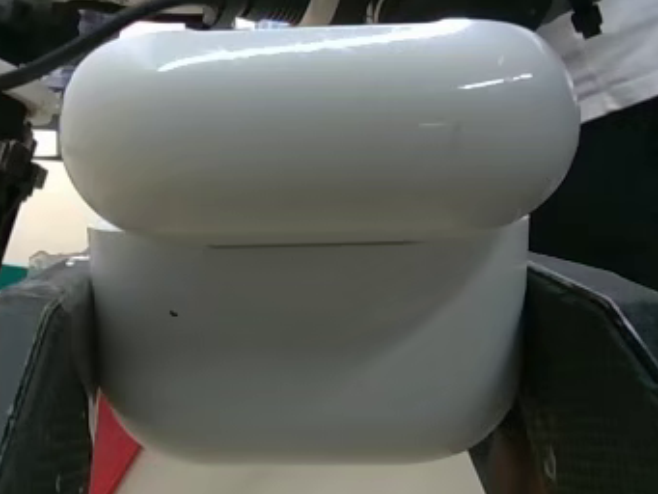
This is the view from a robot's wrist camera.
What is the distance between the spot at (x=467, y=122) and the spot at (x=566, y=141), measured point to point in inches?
0.5
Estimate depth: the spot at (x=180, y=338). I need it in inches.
3.4
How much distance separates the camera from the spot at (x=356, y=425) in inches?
3.5
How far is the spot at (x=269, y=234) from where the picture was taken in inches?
3.1
